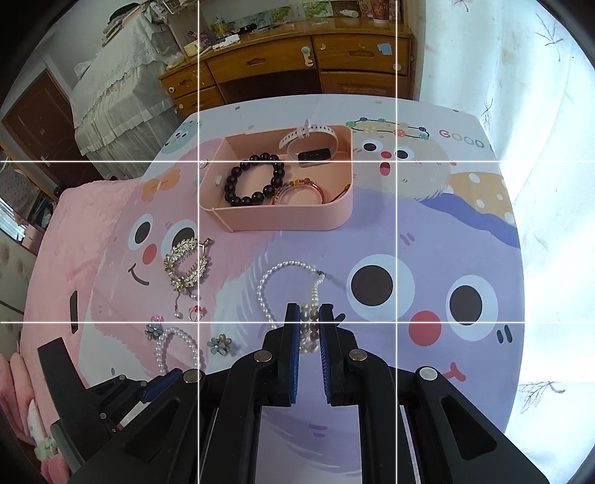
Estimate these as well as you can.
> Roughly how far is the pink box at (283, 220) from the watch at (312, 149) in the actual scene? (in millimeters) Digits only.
127
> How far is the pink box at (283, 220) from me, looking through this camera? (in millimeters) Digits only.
232
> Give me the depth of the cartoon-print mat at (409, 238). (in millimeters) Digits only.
223
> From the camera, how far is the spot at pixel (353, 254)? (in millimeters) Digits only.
228
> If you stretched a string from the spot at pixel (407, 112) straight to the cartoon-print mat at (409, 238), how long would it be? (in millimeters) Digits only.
253
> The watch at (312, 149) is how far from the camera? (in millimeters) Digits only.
289
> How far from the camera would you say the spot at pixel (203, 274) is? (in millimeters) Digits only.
251
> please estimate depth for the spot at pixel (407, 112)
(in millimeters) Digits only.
310
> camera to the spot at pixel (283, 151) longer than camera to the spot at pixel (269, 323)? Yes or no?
yes
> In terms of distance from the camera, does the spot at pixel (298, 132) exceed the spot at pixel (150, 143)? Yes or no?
no
